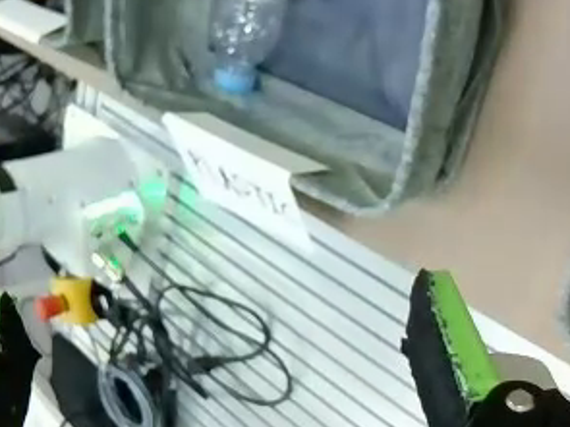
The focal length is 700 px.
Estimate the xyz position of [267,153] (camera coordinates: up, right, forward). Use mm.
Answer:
(41, -12, 486)

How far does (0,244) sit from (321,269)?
37.7 cm

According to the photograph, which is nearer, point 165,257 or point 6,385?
point 6,385

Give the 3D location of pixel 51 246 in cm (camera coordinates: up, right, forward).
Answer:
(-4.7, -30.5, 89.5)

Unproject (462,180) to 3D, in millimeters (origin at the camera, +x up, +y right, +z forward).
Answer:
(21, 121, 472)

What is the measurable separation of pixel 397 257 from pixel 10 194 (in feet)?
1.632

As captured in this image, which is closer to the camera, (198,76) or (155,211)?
(198,76)

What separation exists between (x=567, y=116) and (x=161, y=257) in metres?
0.637

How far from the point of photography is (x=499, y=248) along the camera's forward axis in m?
0.463

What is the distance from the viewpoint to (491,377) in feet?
0.365

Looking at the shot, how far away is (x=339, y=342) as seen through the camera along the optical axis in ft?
2.505

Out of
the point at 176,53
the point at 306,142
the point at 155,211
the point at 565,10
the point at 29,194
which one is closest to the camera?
the point at 565,10

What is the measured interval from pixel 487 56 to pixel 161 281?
630 millimetres

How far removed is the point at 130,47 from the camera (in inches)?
21.87

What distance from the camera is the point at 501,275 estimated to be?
467 mm

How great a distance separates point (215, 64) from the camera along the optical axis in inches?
21.52

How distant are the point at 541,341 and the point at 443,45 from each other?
216 millimetres

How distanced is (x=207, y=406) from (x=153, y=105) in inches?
21.18

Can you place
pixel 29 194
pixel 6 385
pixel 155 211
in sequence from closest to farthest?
pixel 6 385 < pixel 29 194 < pixel 155 211

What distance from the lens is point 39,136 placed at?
2337 mm

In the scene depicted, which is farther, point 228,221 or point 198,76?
point 228,221

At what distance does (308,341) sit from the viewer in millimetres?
793

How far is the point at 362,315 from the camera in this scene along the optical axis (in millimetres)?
735
